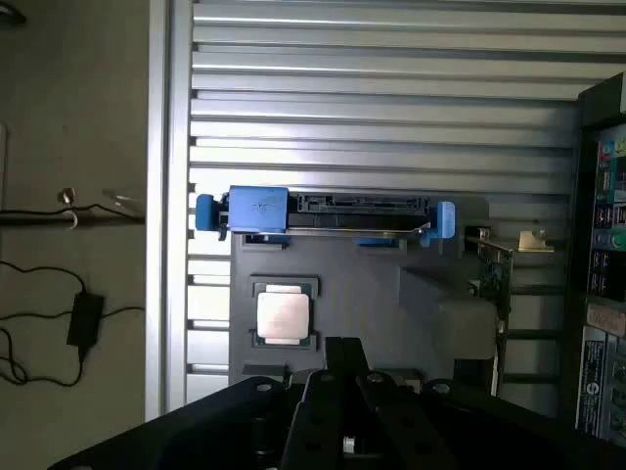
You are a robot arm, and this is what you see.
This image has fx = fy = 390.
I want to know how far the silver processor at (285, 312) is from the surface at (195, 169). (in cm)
14.6 cm
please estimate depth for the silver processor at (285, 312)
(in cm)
31.3 cm
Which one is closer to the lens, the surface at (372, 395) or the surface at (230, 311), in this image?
the surface at (372, 395)
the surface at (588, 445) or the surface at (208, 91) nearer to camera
the surface at (588, 445)
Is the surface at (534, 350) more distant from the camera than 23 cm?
yep
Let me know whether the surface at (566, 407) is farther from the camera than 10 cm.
yep
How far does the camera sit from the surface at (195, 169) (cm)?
33.4 cm
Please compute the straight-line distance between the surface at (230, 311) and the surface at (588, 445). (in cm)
28.3 cm
